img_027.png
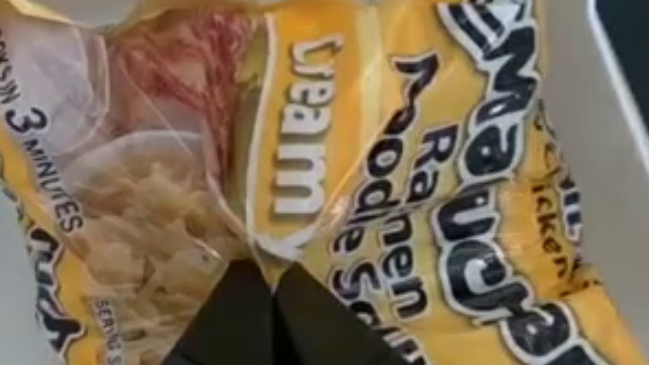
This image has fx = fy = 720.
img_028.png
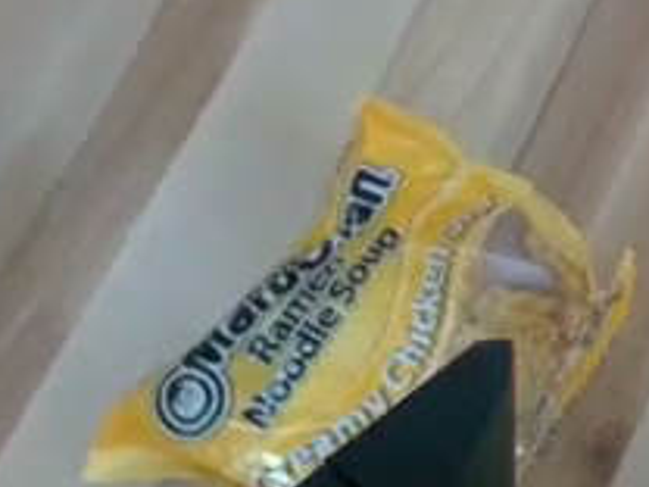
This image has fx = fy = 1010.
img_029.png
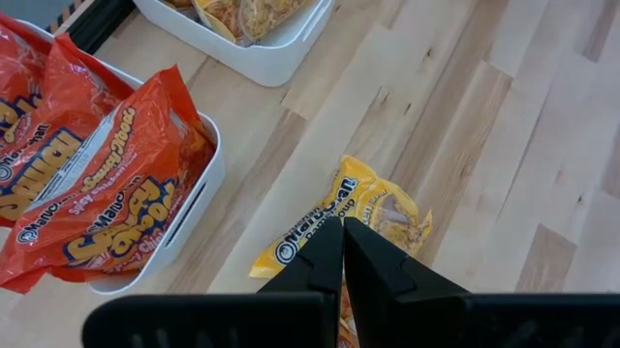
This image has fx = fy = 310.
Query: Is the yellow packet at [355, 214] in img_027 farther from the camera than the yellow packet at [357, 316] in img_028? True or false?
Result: False
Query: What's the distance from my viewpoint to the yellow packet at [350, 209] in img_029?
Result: 28.1 centimetres
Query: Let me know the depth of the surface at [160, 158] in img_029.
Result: 17.6 centimetres
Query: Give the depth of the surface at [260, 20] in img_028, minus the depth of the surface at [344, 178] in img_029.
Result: 6.7 centimetres
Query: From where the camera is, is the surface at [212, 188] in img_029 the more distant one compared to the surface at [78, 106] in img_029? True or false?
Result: True
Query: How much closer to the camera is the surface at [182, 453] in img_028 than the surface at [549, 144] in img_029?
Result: 5.4 centimetres
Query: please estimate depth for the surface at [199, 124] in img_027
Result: 10.4 centimetres
